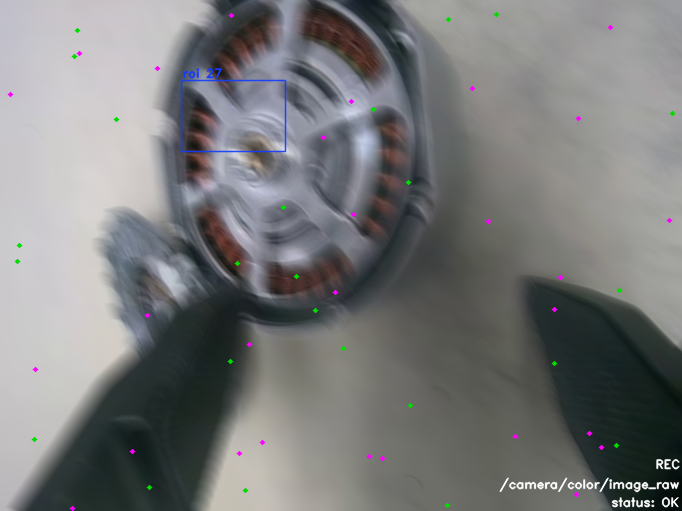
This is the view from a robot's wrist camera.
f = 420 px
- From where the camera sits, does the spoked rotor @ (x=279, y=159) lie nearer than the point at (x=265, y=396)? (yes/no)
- Yes
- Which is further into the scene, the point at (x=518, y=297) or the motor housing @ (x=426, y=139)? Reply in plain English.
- Looks like the point at (x=518, y=297).
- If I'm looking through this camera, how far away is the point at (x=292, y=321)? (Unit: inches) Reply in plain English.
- About 4.2 inches.
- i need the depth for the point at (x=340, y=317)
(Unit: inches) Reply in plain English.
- Estimated at 3.9 inches.
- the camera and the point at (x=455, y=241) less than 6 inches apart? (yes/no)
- Yes
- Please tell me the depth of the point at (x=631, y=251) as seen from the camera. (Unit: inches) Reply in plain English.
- 3.5 inches, roughly.
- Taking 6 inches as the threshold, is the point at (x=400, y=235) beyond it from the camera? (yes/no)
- No
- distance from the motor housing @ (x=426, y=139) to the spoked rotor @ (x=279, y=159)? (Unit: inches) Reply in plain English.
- It comes to 1.5 inches.
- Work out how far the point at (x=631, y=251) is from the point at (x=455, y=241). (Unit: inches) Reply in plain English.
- They're about 1.5 inches apart.
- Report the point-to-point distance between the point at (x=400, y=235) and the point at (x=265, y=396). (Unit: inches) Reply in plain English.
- Close to 3.6 inches.
